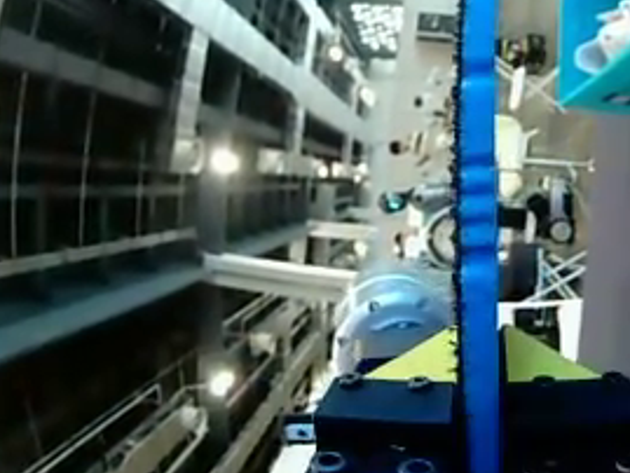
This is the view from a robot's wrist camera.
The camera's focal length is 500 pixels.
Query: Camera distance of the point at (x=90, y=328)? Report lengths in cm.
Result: 479.7 cm
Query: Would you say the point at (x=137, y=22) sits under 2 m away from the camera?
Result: No
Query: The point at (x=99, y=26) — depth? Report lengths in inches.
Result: 180.2 in
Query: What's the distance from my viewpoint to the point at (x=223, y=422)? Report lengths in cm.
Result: 731.1 cm
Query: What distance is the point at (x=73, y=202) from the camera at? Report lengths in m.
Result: 4.848 m
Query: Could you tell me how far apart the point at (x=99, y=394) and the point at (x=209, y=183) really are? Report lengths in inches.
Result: 130.6 in
